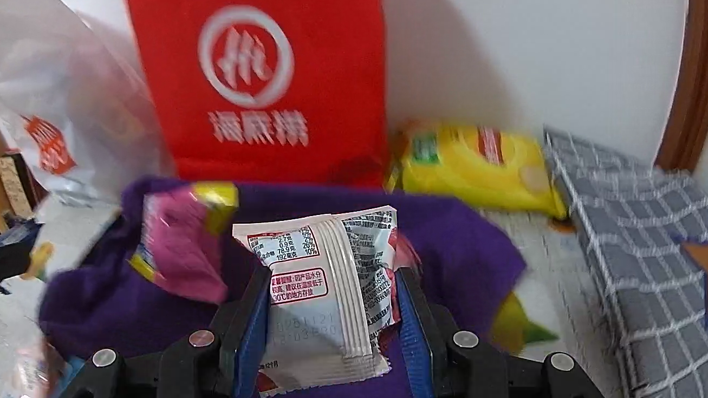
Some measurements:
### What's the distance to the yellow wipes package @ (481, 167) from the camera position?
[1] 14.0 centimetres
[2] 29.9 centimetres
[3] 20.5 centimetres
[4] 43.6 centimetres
2

